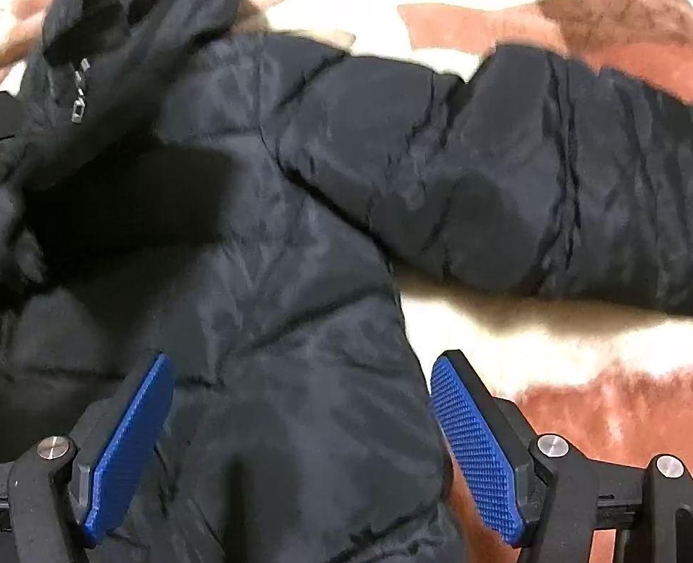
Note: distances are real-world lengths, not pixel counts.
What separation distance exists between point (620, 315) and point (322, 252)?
0.525 feet

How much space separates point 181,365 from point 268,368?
41 mm

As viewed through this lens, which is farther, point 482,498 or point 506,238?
point 506,238

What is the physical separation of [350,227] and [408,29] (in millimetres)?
241

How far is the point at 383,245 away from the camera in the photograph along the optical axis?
221 mm

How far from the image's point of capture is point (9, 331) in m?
0.212

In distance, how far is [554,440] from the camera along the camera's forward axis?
80 millimetres

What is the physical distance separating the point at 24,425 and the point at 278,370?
0.135 metres

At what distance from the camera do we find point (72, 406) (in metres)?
0.176

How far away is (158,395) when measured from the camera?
0.334 feet

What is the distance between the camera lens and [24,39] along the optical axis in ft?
1.506

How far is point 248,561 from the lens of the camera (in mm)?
132

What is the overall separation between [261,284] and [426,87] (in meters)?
0.162

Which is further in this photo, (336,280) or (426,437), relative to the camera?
(336,280)

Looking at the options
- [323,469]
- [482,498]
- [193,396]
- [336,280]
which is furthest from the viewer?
[336,280]

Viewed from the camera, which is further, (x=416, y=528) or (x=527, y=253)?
(x=527, y=253)

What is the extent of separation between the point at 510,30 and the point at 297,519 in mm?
392

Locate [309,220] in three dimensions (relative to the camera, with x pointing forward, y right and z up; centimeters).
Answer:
(22.9, -1.9, 3.2)

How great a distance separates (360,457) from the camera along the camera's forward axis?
15.1 cm

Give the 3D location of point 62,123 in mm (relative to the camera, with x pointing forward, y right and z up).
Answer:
(307, -245, 134)

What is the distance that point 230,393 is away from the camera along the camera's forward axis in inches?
6.95

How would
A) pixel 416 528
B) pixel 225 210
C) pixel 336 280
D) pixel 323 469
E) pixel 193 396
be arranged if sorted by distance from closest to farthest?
pixel 416 528 → pixel 323 469 → pixel 193 396 → pixel 336 280 → pixel 225 210

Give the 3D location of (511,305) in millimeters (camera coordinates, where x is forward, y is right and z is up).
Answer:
(216, 85, -13)
